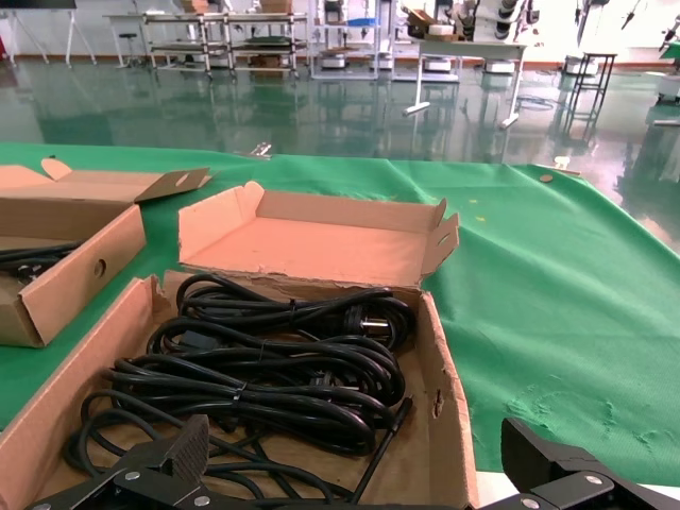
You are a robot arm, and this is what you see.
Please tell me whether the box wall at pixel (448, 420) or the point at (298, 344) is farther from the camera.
The point at (298, 344), it's more distant.

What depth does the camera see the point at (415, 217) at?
It's 49.2 centimetres away.

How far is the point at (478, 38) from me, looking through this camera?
Close to 260.6 centimetres.

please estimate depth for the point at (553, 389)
That's 30.9 centimetres.

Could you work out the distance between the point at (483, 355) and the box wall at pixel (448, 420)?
Close to 11.2 centimetres.

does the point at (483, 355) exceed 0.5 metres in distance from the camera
no

